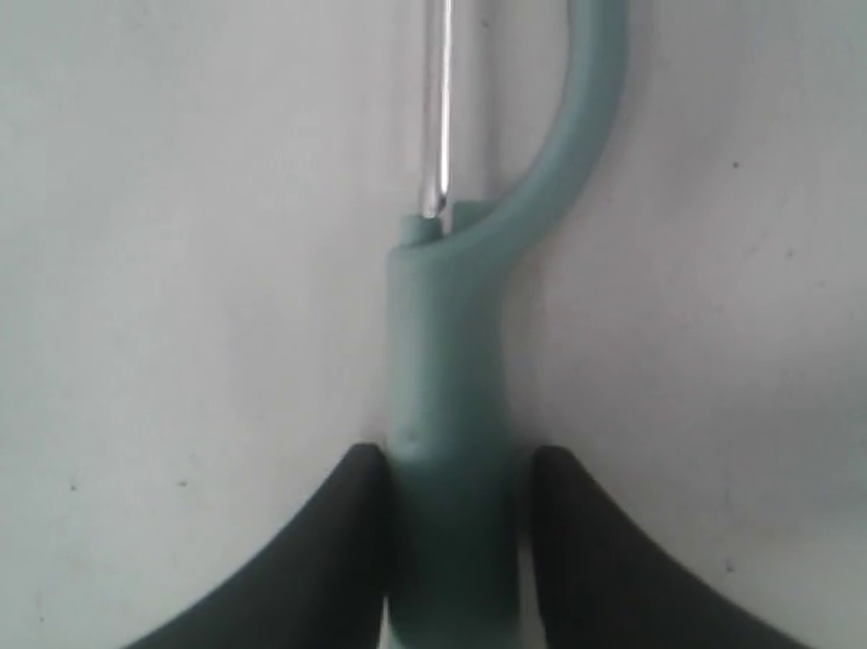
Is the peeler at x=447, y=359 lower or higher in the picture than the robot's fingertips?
Higher.
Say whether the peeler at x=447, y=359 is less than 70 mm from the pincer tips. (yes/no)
Yes.
